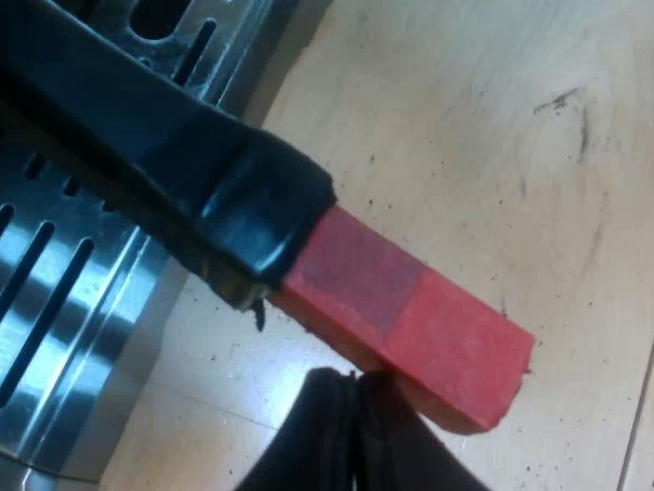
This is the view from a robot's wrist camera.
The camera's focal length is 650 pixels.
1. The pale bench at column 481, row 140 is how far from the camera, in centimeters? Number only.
36
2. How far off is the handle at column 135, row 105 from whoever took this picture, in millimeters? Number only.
117
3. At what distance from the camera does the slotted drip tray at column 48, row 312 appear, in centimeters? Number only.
24
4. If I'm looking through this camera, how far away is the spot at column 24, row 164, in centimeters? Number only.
25
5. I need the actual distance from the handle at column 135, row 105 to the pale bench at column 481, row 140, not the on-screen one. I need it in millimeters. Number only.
274
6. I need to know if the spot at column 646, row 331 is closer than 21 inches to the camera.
yep
